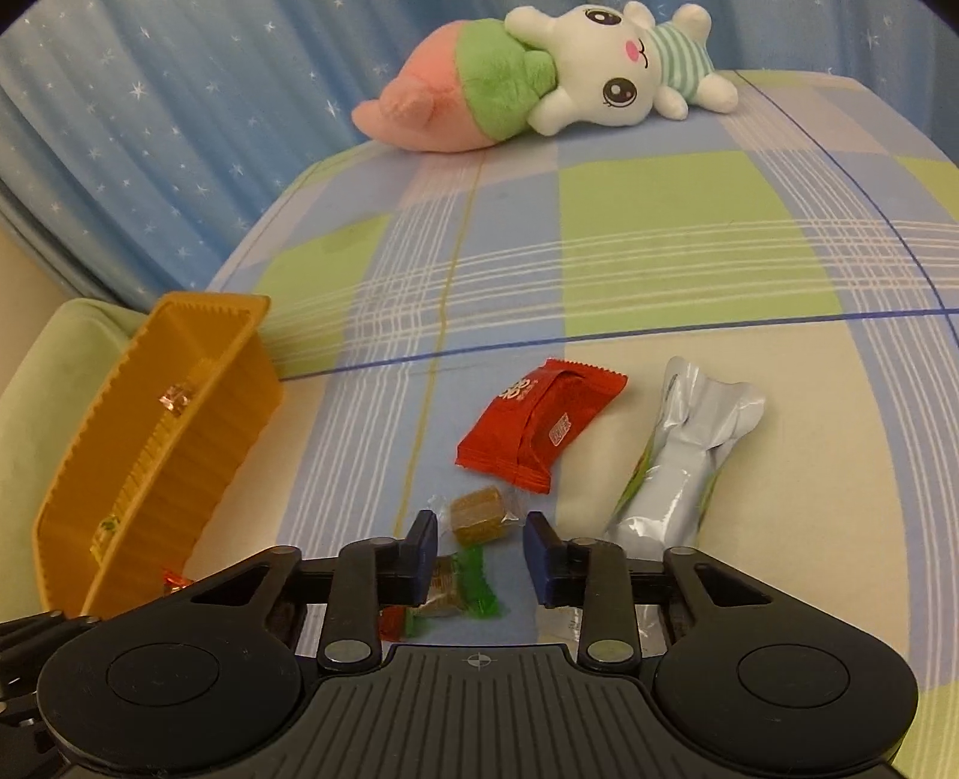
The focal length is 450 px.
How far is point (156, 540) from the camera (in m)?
0.207
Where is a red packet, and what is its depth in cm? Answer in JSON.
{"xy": [527, 425], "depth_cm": 17.2}
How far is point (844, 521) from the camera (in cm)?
12.4
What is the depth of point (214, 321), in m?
0.284
